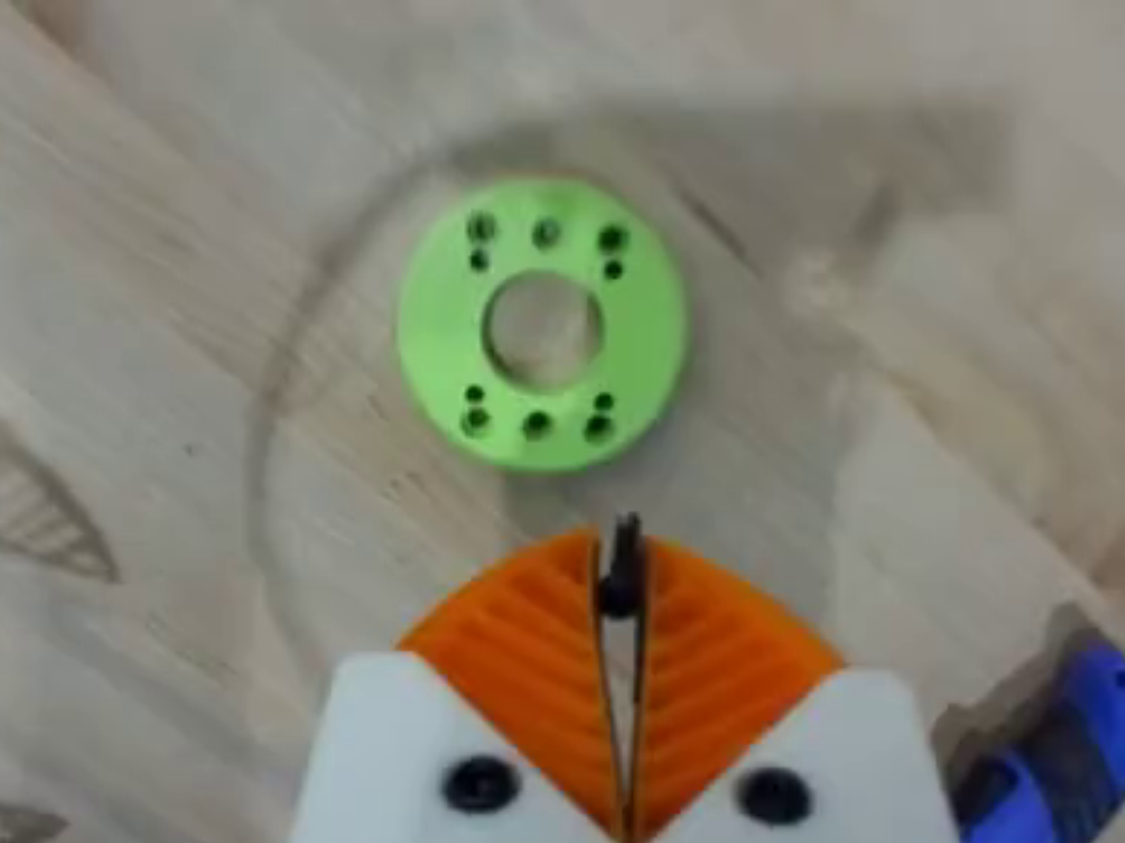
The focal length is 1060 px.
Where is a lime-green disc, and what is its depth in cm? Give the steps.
Position in the image: (539, 228)
Edge pixels: (396, 325), (684, 325)
Span in the image = 684 − 396 = 288 px
Physical span ≈ 8.7 cm
Distance = focal length × physical span ÷ span in the image = 1060 × 8.7 ÷ 288 = 32.0 cm
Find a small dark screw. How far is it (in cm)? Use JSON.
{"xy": [481, 780], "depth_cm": 14.1}
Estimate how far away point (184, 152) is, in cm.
31.9
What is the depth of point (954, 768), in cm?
39.9
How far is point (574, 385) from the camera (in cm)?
33.1
